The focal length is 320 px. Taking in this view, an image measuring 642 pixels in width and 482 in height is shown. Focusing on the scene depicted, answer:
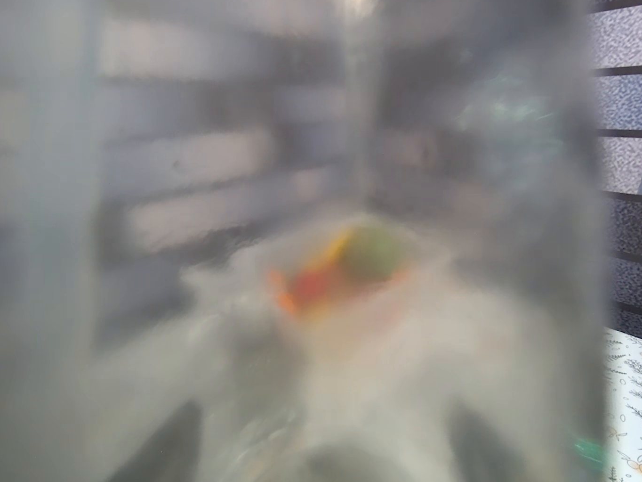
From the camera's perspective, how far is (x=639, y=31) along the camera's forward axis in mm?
455

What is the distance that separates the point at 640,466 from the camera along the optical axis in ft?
1.066

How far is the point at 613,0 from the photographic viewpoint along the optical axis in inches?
18.22

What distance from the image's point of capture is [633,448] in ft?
1.122

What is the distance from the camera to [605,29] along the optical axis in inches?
18.82

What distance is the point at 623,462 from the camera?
0.330m
